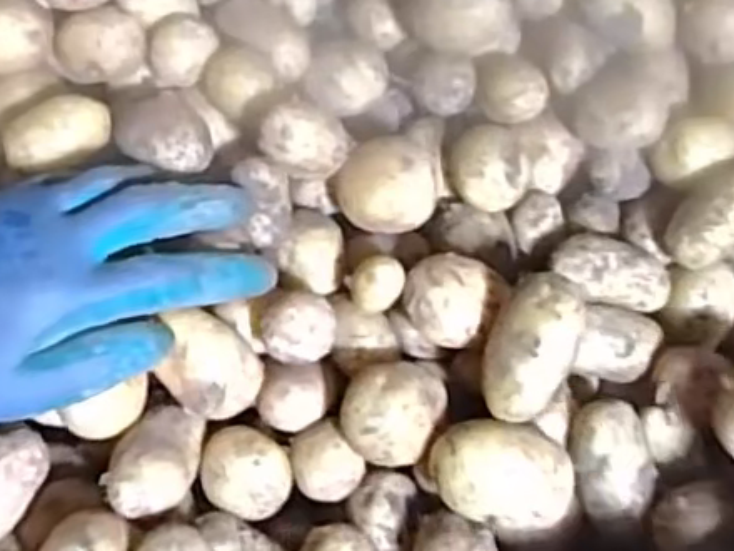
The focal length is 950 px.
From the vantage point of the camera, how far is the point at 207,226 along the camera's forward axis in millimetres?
437

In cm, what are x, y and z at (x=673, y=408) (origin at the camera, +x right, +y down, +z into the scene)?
(14.5, 6.3, 44.4)

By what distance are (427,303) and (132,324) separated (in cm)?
13.2

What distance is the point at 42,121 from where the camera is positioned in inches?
18.20

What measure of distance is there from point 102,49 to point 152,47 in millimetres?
24

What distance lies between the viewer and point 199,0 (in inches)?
20.08

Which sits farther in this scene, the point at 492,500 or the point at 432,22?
the point at 432,22

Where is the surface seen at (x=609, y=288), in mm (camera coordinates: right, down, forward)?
(118, 6, 456)

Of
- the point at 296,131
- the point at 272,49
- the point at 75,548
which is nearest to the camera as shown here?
the point at 75,548

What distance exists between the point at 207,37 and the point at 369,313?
0.16 m

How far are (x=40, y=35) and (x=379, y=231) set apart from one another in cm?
18.8

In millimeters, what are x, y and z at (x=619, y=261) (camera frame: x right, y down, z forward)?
(123, -7, 456)

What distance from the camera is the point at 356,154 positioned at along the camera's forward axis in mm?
463

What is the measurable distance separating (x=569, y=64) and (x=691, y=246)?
4.42 inches

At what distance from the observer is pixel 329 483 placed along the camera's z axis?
0.44m

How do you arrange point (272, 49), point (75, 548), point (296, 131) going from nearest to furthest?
point (75, 548) < point (296, 131) < point (272, 49)

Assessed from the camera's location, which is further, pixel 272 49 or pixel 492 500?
pixel 272 49

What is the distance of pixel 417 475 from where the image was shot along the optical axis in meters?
0.45

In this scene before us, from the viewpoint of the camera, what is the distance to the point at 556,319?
40.6cm

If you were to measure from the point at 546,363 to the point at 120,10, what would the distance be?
27.3 centimetres

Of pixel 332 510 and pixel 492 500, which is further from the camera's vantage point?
pixel 332 510

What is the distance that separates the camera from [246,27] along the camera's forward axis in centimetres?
49.5

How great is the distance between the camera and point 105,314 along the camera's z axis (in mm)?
409
